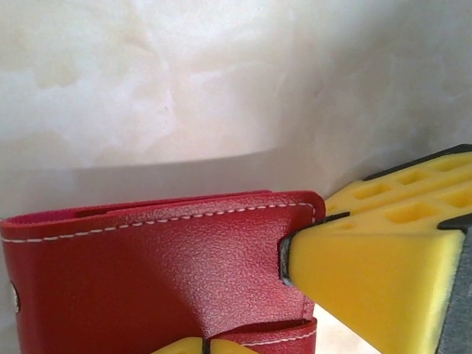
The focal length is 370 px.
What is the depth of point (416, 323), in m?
0.07
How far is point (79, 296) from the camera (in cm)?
7.8
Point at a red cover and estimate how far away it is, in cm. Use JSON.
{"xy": [115, 281], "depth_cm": 8.0}
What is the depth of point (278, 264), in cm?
9.7
